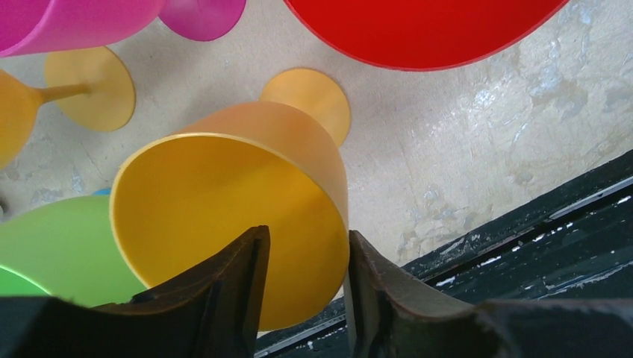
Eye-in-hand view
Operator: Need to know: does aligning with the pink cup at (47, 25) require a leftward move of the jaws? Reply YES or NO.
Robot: YES
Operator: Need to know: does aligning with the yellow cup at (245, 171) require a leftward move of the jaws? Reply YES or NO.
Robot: YES
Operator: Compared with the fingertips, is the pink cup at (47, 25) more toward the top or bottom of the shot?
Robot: top
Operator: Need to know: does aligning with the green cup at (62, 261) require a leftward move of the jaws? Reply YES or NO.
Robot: YES
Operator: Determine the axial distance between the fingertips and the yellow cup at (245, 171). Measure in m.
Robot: ~0.039 m
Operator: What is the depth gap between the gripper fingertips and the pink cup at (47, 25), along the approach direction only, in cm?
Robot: ~1.0 cm
